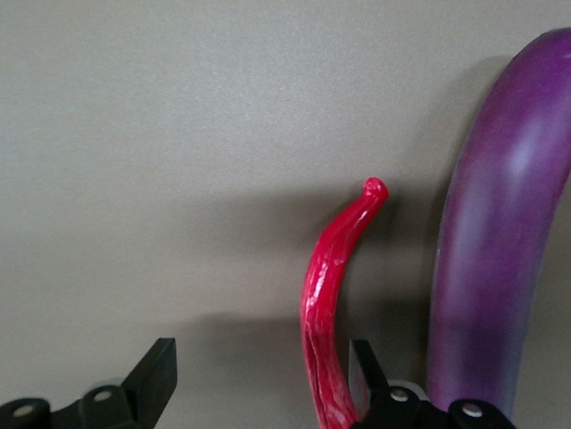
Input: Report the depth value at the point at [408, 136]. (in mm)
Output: Looks like 166 millimetres.
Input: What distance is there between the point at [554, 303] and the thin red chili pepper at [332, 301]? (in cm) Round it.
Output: The distance is about 11 centimetres.
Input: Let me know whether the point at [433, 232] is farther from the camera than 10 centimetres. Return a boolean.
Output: True
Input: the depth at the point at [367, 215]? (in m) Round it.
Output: I'd say 0.17 metres.
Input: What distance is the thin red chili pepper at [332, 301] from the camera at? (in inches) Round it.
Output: The thin red chili pepper at [332, 301] sits about 6 inches away.
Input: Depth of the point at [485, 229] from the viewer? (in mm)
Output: Its depth is about 136 millimetres.
